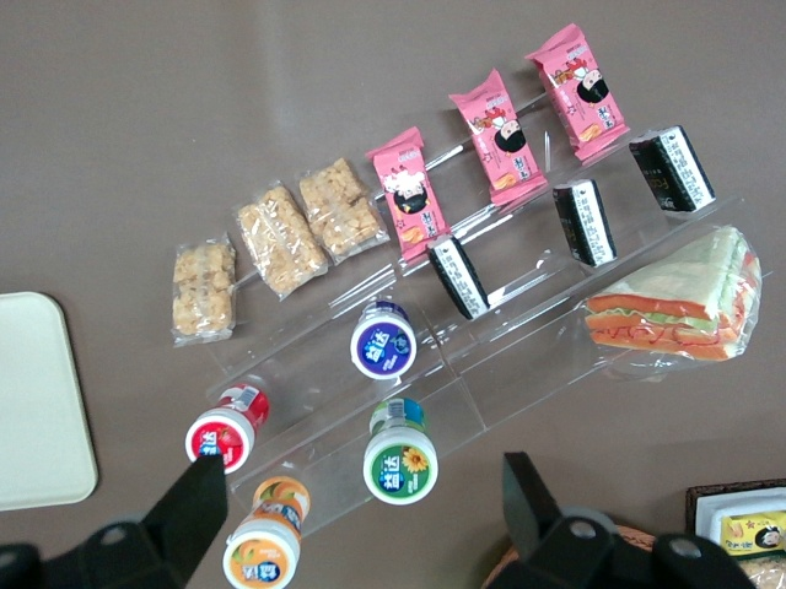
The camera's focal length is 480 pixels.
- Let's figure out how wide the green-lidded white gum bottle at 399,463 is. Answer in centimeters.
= 5.2
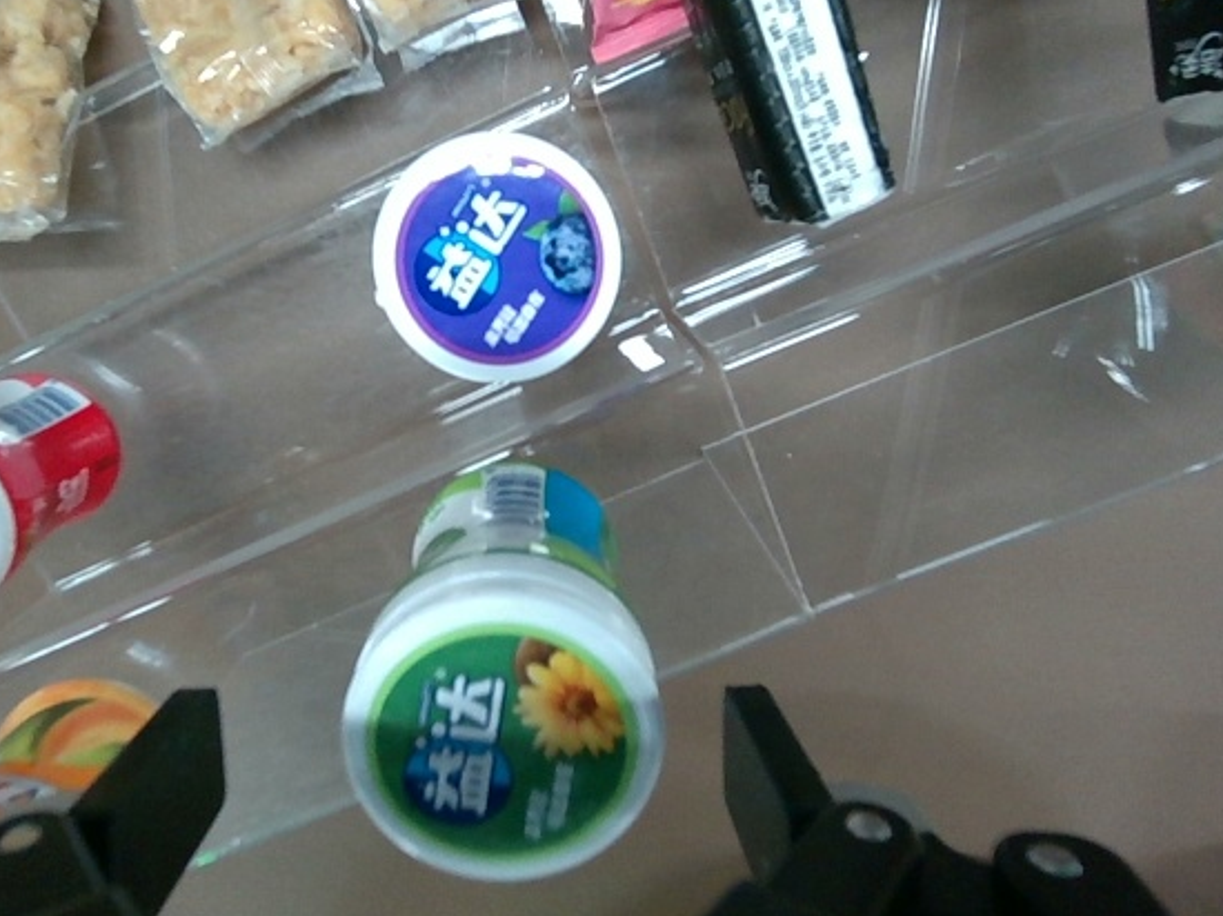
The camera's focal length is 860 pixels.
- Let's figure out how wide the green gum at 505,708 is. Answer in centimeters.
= 5.1
